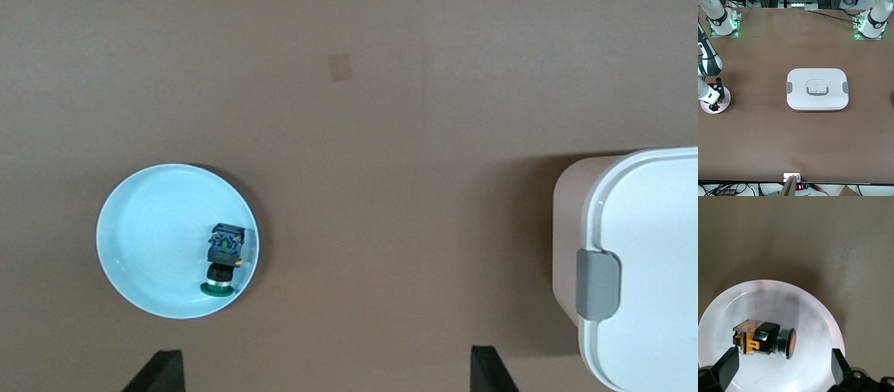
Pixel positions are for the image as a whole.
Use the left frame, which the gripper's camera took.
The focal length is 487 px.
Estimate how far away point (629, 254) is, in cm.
42.7
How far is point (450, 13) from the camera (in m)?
0.540
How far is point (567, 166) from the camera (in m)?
0.570
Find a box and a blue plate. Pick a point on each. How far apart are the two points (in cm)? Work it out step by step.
Box: pixel (672, 267), depth ≈ 43.0 cm
Blue plate: pixel (145, 244), depth ≈ 56.6 cm
Difference in the image plane ≈ 53.1 cm
Depth difference = 56.6 − 43.0 = 13.6 cm
Total distance = √(difference in the image plane² + depth difference²) = √(53.1² + 13.6²) = 54.8 cm
